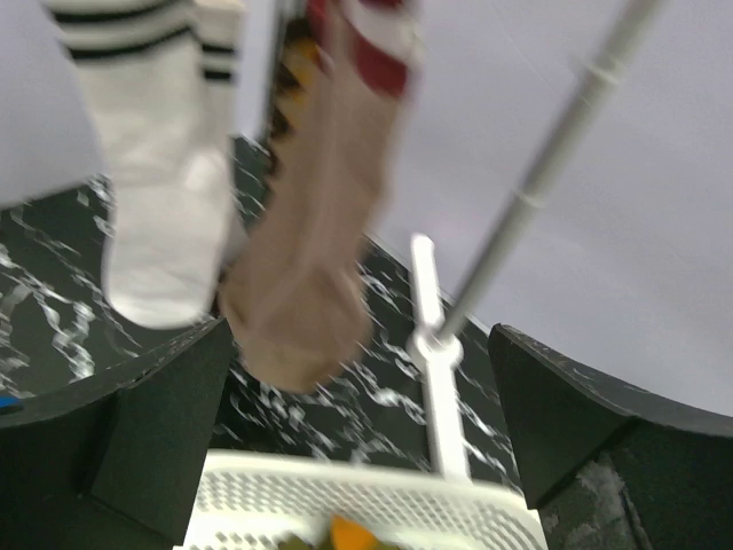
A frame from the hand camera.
[request] Compared to the surface at (660, 490), how much farther from the lens is the surface at (282, 444)? Use centimetres.
[reply] roughly 36.2 centimetres
[request] What distance separates the surface at (550, 465) from the camera? Use centimetres.
[reply] roughly 10.8 centimetres
[request] What is the direct line distance between the surface at (199, 437) and the surface at (660, 490)? Use centimetres.
[reply] roughly 11.2 centimetres
[request] From the camera, how far is the surface at (199, 437)? Use centimetres.
[reply] roughly 12.8 centimetres
[request] How far does the surface at (23, 53) lie from the point of view of this shot? Use centimetres.
[reply] roughly 43.6 centimetres
[request] Distance of the surface at (549, 248) from the lens? Use centimetres.
[reply] roughly 55.4 centimetres
